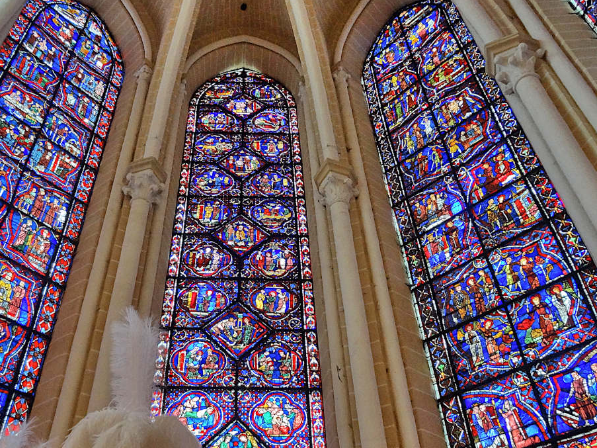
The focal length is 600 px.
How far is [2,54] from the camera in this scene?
7439 millimetres

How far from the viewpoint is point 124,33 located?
374 inches

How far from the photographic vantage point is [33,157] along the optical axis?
22.5 ft

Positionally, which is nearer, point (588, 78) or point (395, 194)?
point (588, 78)

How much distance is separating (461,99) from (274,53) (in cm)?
372

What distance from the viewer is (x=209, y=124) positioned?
9167 mm

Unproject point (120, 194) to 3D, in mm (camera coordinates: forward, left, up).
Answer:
(6680, 2010, 329)

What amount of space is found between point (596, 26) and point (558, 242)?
265 cm

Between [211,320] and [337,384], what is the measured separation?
67.2 inches

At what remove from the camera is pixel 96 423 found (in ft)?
7.65

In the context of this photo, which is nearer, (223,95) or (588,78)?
(588,78)

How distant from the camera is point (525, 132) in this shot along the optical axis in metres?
6.19

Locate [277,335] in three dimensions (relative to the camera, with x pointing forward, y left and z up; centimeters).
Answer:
(642, 23, -120)

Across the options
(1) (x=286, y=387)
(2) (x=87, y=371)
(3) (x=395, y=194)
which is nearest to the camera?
(2) (x=87, y=371)

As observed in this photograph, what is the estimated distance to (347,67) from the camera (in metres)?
9.34

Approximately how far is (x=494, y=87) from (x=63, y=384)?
5.95 metres

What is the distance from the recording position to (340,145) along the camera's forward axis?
740 cm

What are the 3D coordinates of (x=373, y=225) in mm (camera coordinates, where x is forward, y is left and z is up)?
(6692, -812, -24)

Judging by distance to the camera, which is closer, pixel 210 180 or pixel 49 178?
pixel 49 178

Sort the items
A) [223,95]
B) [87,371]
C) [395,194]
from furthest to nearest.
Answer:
1. [223,95]
2. [395,194]
3. [87,371]

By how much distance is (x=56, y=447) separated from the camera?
4.13 m

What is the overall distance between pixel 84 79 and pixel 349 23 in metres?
4.29

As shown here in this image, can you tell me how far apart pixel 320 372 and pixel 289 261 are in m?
1.60
